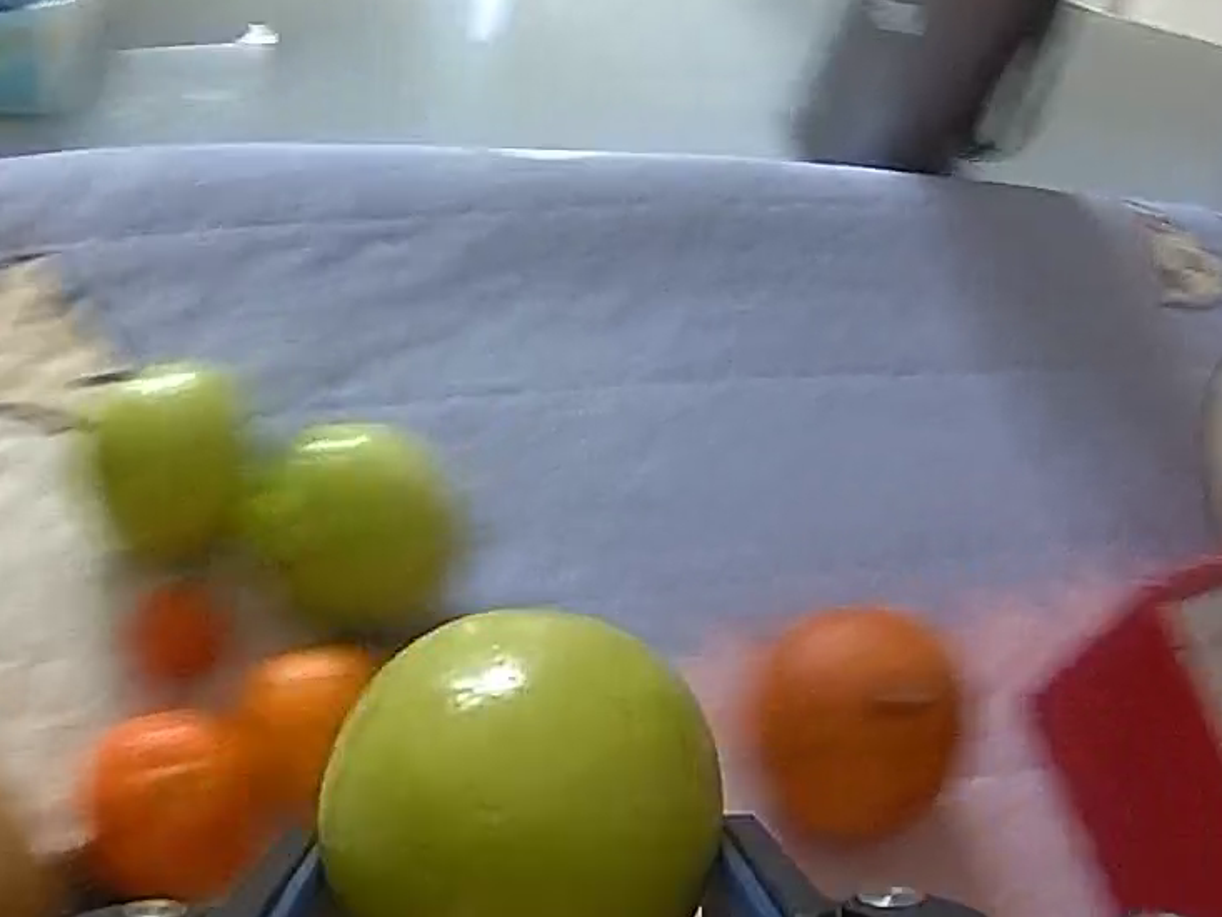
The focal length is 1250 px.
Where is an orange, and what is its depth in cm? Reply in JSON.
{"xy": [852, 714], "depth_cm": 27.3}
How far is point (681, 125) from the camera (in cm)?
47.1
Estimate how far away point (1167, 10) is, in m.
0.77
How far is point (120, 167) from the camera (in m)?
0.36
